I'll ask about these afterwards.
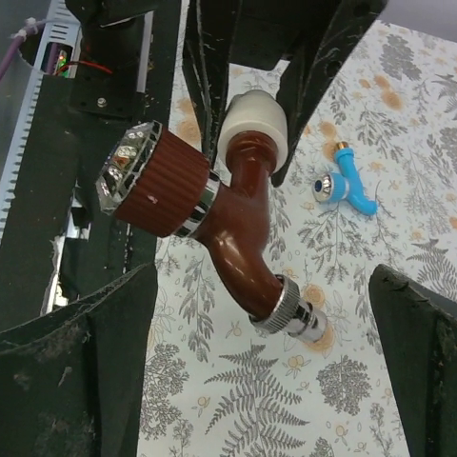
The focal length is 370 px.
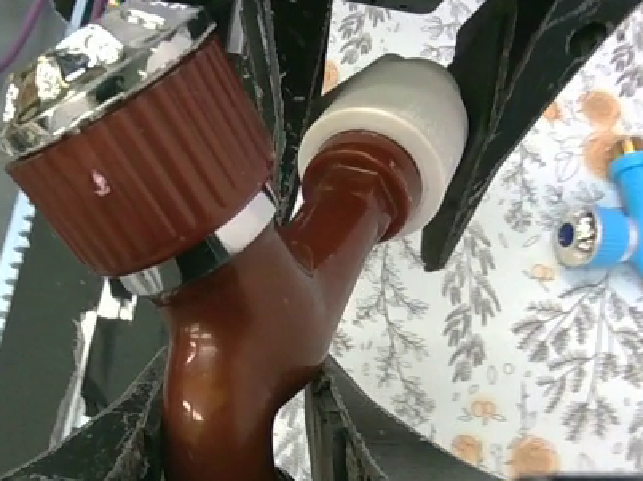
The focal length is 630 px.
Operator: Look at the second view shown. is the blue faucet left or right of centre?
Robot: Right.
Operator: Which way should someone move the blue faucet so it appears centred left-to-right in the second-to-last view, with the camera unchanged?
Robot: Left.
